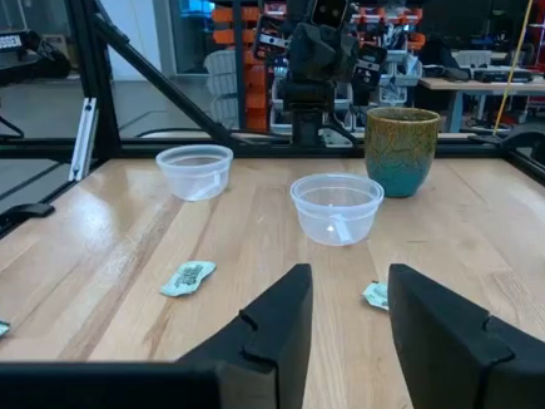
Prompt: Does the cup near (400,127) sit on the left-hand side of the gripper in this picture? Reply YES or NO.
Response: NO

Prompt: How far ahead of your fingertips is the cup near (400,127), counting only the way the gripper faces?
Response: 0.420 metres

